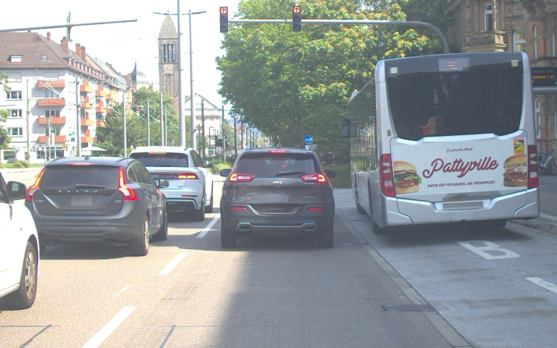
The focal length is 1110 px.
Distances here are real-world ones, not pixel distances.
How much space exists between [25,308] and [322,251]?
7.50 meters

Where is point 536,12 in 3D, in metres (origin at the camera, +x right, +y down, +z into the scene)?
(13.38, -8.34, 57.38)

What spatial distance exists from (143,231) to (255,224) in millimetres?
2072

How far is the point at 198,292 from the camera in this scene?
12.5 m

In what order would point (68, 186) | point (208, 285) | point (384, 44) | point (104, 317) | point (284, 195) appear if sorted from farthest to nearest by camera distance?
1. point (384, 44)
2. point (284, 195)
3. point (68, 186)
4. point (208, 285)
5. point (104, 317)

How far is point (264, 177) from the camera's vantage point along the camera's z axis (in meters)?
17.3

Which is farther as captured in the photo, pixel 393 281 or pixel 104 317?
pixel 393 281

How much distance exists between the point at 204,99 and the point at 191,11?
10.7 meters

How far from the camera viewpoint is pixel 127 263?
50.9 feet

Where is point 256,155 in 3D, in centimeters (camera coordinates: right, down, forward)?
(-34, -29, 1758)

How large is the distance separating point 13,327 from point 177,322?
147 centimetres

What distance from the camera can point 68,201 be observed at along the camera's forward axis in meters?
15.7

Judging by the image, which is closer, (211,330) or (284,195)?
(211,330)

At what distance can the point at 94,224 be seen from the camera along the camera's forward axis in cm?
1579

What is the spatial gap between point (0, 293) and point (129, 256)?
7.02 metres

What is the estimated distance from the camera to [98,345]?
898 cm

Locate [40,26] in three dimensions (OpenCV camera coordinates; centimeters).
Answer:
(-735, -455, 3436)

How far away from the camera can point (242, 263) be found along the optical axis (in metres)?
15.7

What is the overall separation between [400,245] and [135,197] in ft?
15.7

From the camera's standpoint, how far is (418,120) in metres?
17.4

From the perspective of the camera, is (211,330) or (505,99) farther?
(505,99)

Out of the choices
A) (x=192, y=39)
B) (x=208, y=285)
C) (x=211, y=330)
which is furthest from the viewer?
(x=192, y=39)

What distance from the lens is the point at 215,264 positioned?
15473 mm
